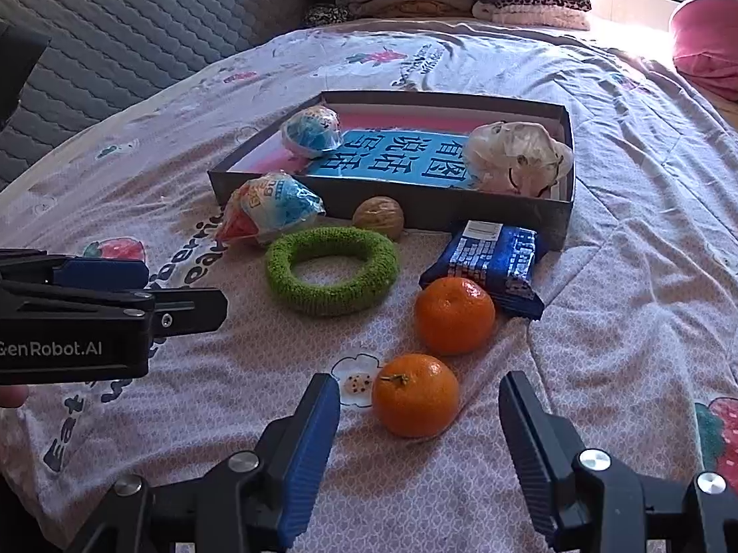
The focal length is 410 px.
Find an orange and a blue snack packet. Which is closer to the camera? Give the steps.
Orange: at (417, 389), depth ≈ 16.5 cm
Blue snack packet: at (494, 254), depth ≈ 22.7 cm
Depths: 16.5 < 22.7
Closer to the camera: orange
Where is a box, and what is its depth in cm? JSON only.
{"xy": [431, 207], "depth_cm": 27.5}
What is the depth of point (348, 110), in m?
0.47
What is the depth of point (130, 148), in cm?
44.8
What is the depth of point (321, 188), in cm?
29.0
